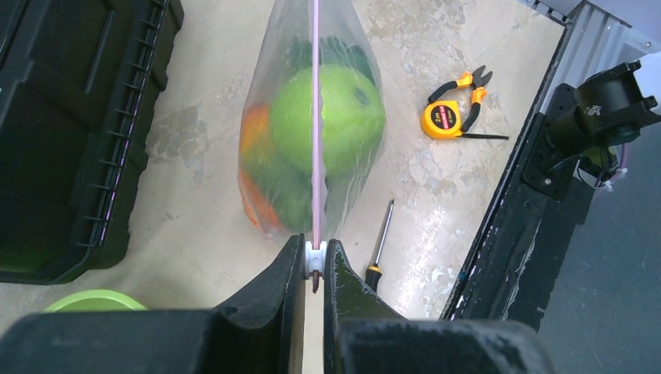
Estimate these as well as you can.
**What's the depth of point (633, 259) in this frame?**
48.9 centimetres

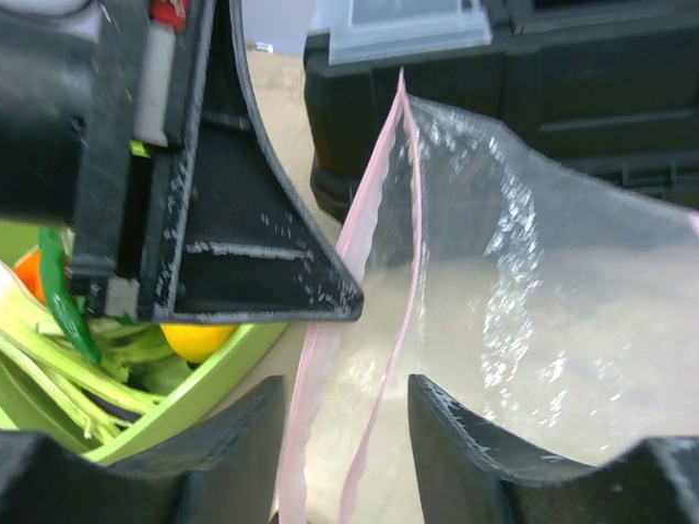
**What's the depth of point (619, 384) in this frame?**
34.5 centimetres

